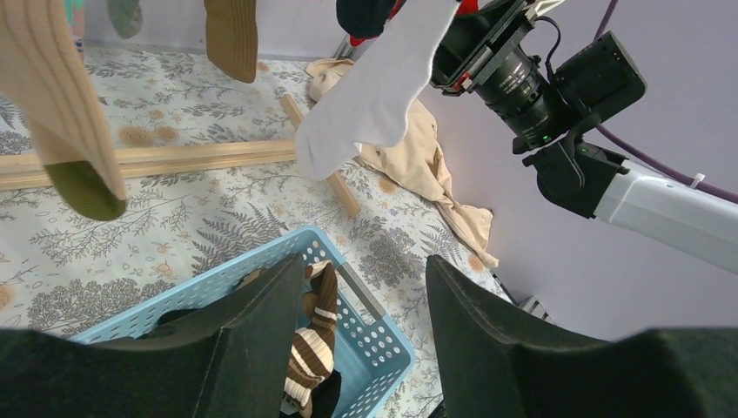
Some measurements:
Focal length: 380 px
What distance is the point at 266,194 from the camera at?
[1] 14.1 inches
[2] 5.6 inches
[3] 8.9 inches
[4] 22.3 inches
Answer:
4
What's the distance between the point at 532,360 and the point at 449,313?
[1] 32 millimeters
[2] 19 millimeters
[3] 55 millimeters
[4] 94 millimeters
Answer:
3
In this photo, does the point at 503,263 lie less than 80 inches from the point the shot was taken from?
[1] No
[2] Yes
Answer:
2
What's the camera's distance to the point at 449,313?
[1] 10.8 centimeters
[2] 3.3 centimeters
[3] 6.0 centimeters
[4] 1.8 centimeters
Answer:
1
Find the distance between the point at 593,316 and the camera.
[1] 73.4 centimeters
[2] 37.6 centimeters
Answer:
1
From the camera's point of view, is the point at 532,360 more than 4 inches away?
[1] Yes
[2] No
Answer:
2
